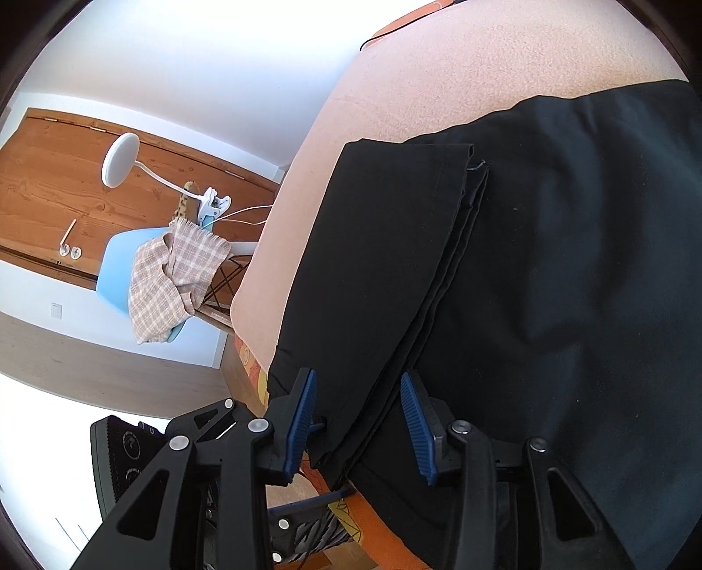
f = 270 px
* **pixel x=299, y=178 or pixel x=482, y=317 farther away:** Pixel x=299, y=178.
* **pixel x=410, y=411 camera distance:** 9.7 cm.
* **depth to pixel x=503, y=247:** 9.8 cm.
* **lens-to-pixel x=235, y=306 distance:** 38.4 cm.
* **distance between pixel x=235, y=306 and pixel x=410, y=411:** 35.3 cm.
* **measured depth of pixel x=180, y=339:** 139.4 cm.
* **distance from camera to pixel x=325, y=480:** 14.4 cm.
